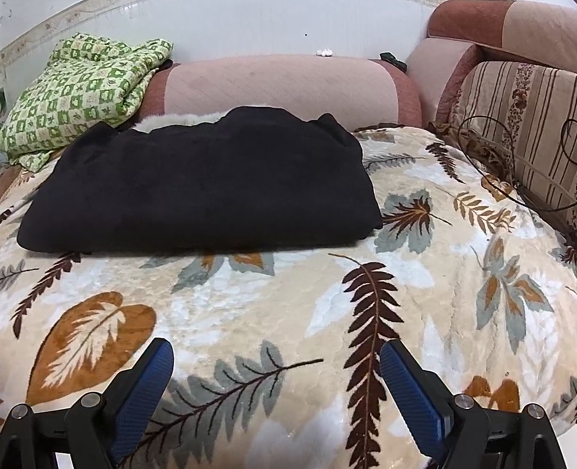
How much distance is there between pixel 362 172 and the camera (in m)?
0.353

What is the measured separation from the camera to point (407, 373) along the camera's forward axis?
0.279ft

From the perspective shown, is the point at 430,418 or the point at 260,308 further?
the point at 260,308

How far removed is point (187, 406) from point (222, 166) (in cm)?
23.5

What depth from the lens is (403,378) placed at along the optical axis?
0.282 ft

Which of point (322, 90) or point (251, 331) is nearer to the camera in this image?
point (251, 331)

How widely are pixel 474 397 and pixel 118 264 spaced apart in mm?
388

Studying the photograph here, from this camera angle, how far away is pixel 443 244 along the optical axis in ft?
1.056

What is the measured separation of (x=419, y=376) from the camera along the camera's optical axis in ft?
0.265

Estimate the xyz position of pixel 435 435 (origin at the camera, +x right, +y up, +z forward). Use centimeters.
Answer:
(4.3, -5.5, 5.8)

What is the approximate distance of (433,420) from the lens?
6.1cm

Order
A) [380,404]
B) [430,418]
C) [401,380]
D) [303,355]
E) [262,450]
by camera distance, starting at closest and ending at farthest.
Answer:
[430,418]
[401,380]
[262,450]
[380,404]
[303,355]

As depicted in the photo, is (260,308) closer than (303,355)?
No

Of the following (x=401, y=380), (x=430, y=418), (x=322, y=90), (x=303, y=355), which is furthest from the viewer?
(x=322, y=90)

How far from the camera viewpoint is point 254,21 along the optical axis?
0.756 meters

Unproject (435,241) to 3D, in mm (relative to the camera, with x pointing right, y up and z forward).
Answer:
(186, -6, 325)

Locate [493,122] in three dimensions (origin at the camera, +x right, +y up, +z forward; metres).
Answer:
(0.516, 0.295, 0.540)

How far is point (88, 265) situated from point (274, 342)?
254 mm

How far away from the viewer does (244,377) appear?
0.189m

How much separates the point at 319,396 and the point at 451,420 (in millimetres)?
137

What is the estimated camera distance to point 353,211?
30.5 centimetres

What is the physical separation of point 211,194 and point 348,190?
148 millimetres

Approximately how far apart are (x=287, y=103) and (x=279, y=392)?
0.661 metres
